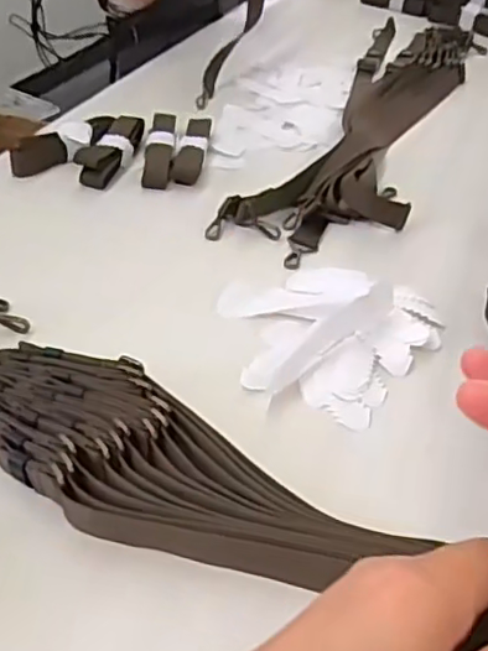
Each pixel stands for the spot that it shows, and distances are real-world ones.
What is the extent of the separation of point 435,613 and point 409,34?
1724mm

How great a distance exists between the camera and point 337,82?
1.414 meters

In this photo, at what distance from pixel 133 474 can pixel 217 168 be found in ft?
2.105

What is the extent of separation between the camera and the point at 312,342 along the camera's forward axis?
0.786m

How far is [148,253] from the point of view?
93.6 centimetres

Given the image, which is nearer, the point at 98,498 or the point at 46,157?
the point at 98,498

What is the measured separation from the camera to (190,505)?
22.75 inches

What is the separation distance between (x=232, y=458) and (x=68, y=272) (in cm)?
39.0

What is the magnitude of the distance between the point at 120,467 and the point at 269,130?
0.792m

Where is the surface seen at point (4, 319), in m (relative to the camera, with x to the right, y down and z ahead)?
(-0.259, -0.006, 0.784)

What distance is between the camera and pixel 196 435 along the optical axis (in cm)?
62.8

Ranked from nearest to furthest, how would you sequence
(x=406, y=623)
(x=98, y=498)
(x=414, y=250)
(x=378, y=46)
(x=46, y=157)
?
(x=406, y=623)
(x=98, y=498)
(x=414, y=250)
(x=46, y=157)
(x=378, y=46)

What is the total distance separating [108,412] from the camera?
2.108 feet

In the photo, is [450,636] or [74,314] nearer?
[450,636]

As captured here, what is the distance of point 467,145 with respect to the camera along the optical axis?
4.302ft

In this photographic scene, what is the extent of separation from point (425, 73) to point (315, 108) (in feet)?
0.860

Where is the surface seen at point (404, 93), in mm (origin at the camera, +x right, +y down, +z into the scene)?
(293, -423, 1346)

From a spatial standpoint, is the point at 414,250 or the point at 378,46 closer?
the point at 414,250

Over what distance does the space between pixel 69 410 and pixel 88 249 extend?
345mm

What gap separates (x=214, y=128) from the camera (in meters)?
1.230

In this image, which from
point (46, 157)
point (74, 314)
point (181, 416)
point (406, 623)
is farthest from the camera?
point (46, 157)

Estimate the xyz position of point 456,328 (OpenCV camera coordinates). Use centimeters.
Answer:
(24.5, 0.4, 83.6)

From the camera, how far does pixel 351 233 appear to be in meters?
0.987
